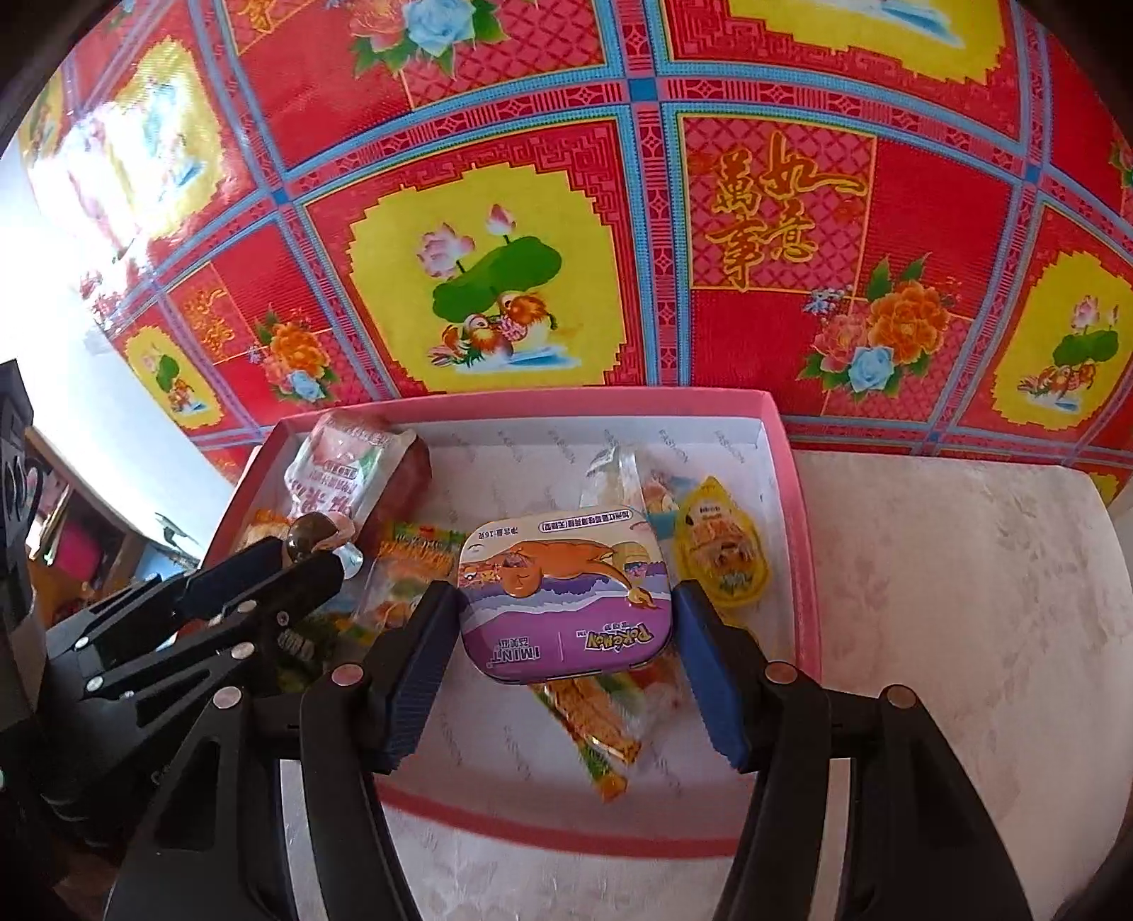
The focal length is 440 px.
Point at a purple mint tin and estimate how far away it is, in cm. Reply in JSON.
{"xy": [568, 593], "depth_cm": 11.2}
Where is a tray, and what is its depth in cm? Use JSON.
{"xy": [493, 766], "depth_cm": 12.9}
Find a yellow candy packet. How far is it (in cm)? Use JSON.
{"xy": [717, 538], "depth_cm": 14.7}
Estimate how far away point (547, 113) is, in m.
0.10
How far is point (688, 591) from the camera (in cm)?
10.6
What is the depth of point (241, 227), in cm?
13.5
